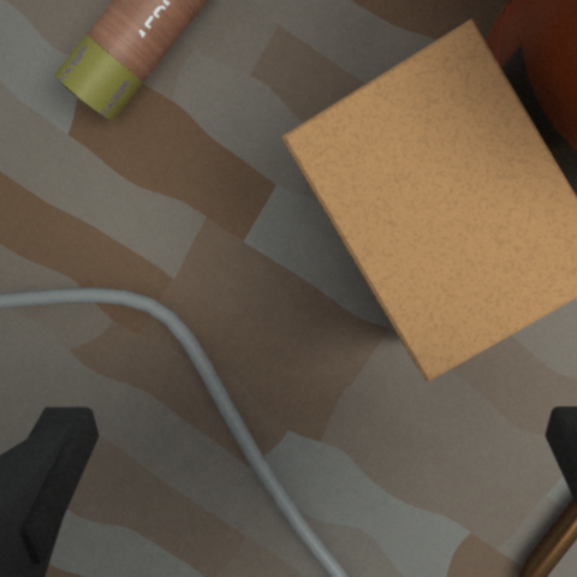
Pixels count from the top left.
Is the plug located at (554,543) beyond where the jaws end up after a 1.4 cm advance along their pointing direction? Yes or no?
Yes.
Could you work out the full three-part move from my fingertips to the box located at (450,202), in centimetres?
right: 2.7, up: 3.0 and forward: 3.5
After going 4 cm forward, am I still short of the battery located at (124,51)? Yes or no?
Yes.
